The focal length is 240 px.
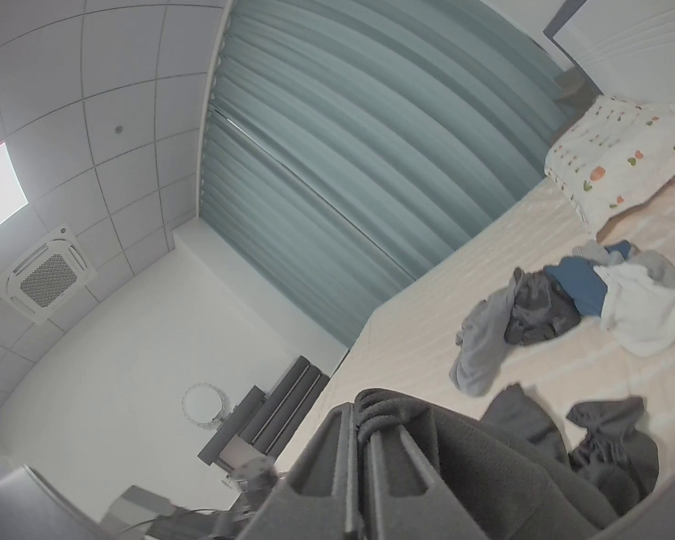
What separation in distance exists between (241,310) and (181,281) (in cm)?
97.3

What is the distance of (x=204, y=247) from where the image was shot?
3.022 metres

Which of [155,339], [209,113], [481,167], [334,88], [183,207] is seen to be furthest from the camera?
[183,207]

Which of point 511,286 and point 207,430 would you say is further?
point 207,430

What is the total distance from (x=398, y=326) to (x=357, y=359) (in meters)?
0.343

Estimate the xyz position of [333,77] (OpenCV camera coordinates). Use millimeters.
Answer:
(-44, -1276, 1345)

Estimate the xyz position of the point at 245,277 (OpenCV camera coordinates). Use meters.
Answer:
(-1.213, 0.098, 3.068)

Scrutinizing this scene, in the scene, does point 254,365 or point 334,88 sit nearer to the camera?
point 334,88

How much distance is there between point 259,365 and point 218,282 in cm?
119.8

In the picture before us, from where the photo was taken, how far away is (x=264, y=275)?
10.321ft

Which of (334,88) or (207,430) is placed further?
(207,430)

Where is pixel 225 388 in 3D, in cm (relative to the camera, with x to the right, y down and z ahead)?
(-138.5, 142.2, 260.1)

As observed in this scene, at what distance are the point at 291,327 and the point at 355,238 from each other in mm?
1586

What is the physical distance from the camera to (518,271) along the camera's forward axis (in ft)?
1.556

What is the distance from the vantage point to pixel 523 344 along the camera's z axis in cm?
42.7

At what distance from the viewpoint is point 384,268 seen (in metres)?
2.052

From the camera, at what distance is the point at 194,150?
2.300m

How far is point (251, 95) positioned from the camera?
170.7 centimetres

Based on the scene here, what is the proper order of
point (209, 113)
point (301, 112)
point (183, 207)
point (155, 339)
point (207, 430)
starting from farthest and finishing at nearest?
1. point (183, 207)
2. point (155, 339)
3. point (207, 430)
4. point (209, 113)
5. point (301, 112)

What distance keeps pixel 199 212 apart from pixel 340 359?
9.341ft

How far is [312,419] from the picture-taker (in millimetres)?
1191

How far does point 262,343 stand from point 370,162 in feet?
8.478

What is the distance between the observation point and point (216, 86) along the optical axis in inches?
71.26
